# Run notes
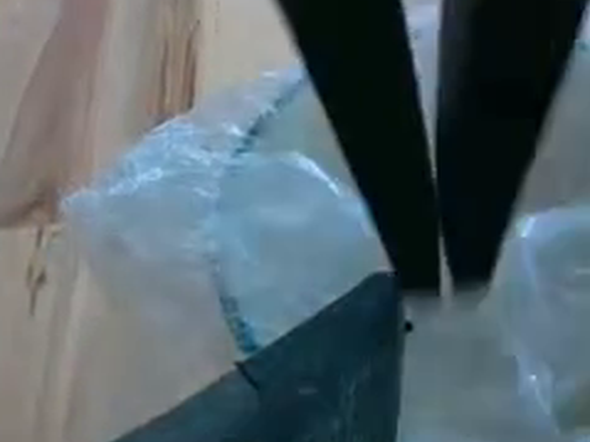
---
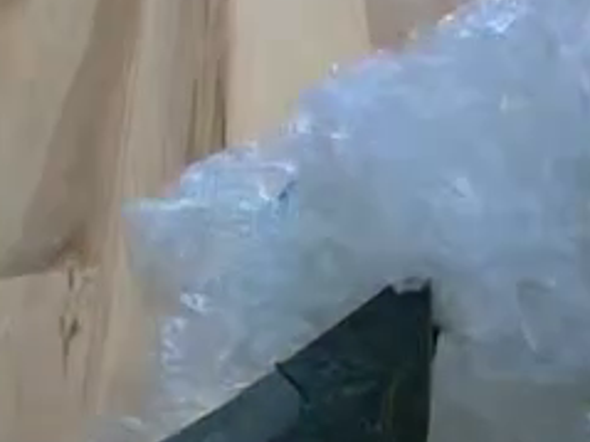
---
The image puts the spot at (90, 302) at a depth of 24.5 centimetres.
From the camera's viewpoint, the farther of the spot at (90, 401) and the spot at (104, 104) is the spot at (104, 104).
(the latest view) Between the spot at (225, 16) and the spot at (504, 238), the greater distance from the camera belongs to the spot at (225, 16).
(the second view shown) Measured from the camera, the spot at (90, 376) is 23.1 centimetres away.
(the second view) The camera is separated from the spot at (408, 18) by 29.3 centimetres.
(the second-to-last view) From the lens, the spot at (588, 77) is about 12.9 centimetres away.
